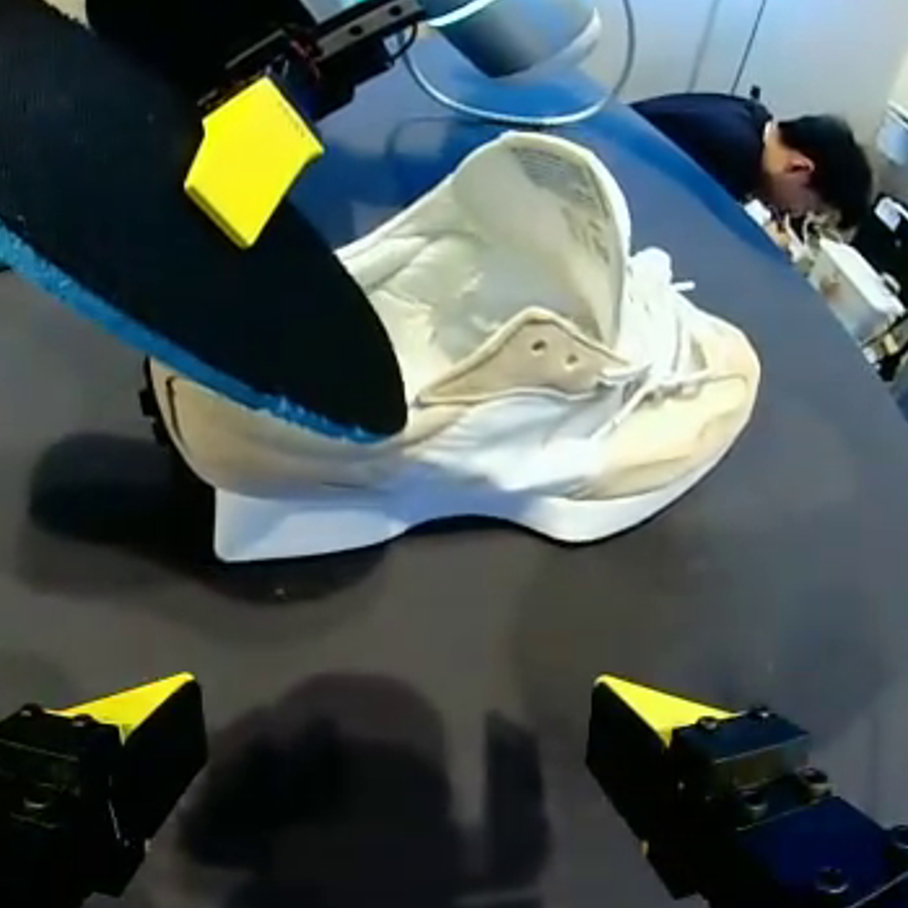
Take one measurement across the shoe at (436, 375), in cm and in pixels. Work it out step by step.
Physical span ≈ 14.0 cm
Opposite edges: (351, 245), (537, 530)
Span in pixels = sqrt((537 - 351)^2 + (530 - 245)^2) = 340 px
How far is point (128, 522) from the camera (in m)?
0.231
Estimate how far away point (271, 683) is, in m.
0.199
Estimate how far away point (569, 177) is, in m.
0.142
